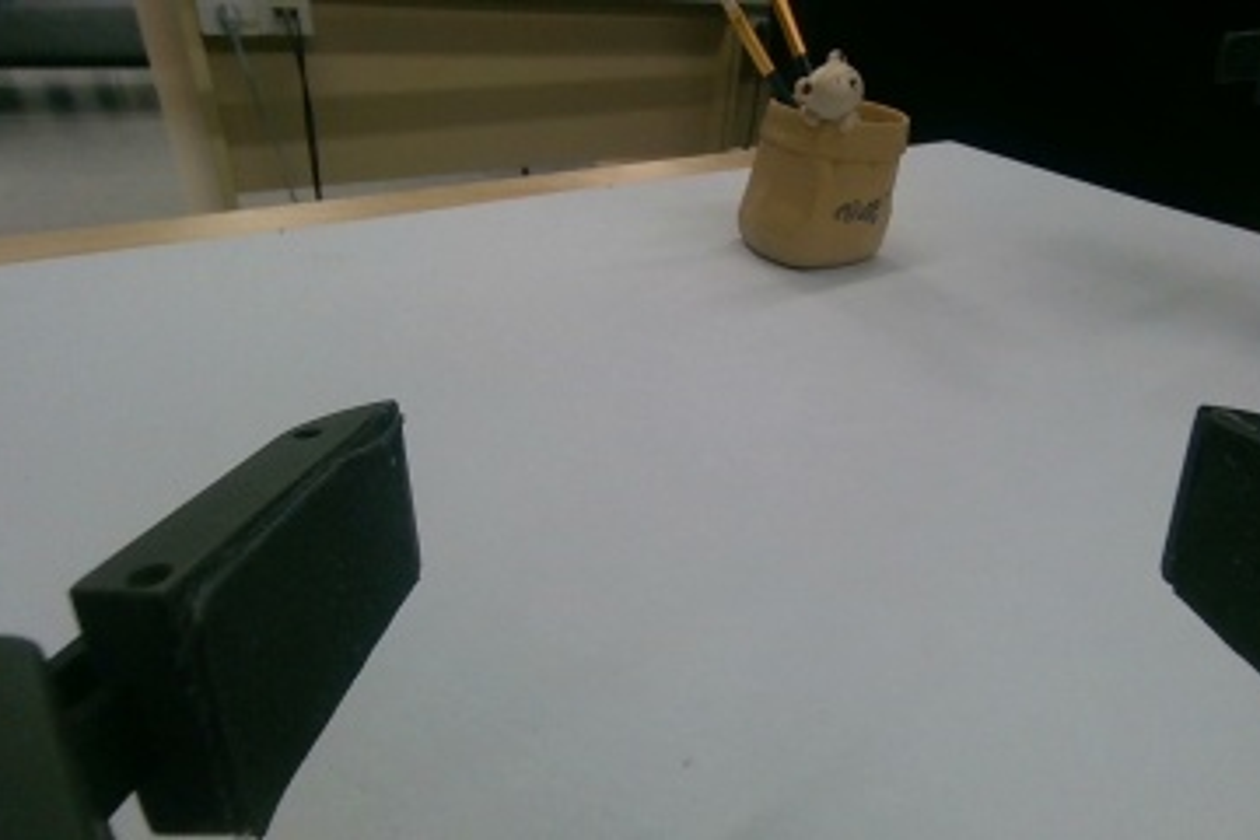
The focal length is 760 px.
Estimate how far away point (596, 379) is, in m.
0.294
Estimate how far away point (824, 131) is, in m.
0.376
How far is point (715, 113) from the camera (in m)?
2.007
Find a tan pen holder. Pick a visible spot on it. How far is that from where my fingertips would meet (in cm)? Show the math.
Where the fingertips would meet: pixel (778, 433), depth ≈ 11.2 cm
Tan pen holder: pixel (820, 183), depth ≈ 38.7 cm
Ahead = object depth - fingertip depth = 38.7 - 11.2 = 27.5 cm
Right of the fingertips ≈ 4.6 cm
Down from the fingertips ≈ -12.3 cm
Total distance = sqrt(ahead^2 + right^2 + down^2) = sqrt(27.5^2 + 4.6^2 + (-12.3)^2) = 30.5 cm
